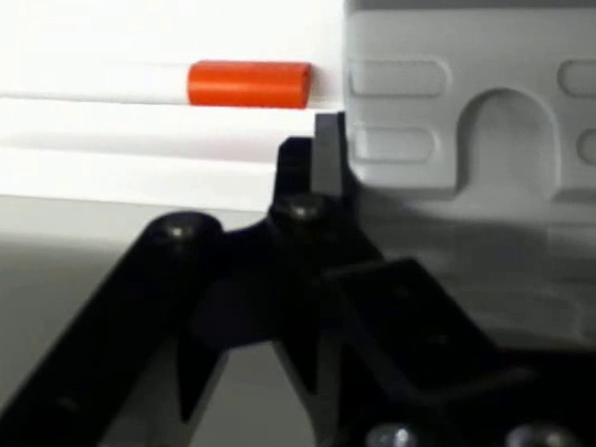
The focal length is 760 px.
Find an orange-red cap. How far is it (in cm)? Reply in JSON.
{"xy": [248, 83], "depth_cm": 26.7}
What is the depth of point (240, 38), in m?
0.28
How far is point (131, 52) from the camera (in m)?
0.28
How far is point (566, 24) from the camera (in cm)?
14.8
